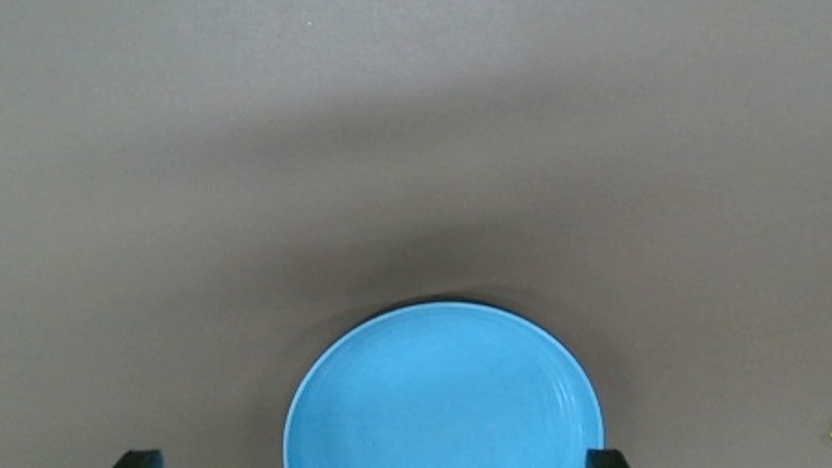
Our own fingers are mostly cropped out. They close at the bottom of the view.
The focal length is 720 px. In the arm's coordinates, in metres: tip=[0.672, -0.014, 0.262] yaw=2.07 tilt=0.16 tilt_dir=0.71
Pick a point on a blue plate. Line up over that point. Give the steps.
Blue plate: pixel (442, 428)
Spot straight below the gripper: (387, 189)
Offset right in the image ≈ 0.030 m
Offset up in the image ≈ -0.156 m
Image right, in the arm's axes = (cos(yaw), sin(yaw)) = (cos(2.07), sin(2.07)) = (-0.479, 0.878)
Image up, in the arm's axes = (-sin(yaw), cos(yaw)) = (-0.878, -0.479)
Move = offset right × image right + offset up × image up = 0.030 × (-0.479, 0.878) + (-0.156) × (-0.878, -0.479) = (0.123, 0.101) m
New position = tip + move = (0.672, -0.014) + (0.123, 0.101) = (0.795, 0.087) m
Distance to move = √(0.123² + 0.101²) = 0.159 m
Lined up before moving (within 0.02 m)? 0.159 ≥ 0.02, so no
